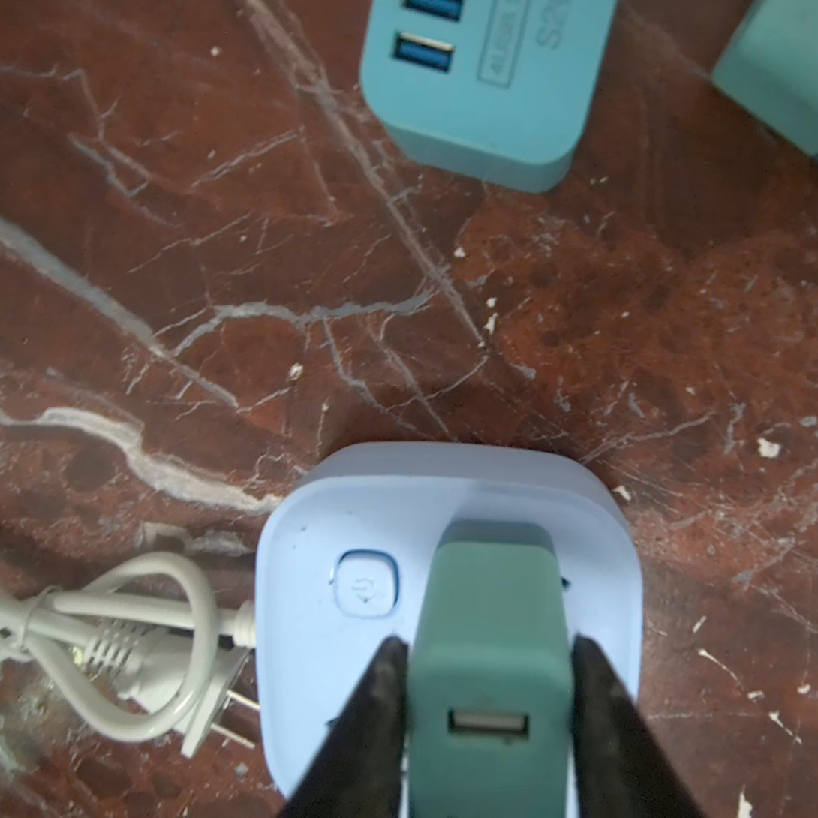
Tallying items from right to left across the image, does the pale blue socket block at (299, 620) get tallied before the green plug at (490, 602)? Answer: no
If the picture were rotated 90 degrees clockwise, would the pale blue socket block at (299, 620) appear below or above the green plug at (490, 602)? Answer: above
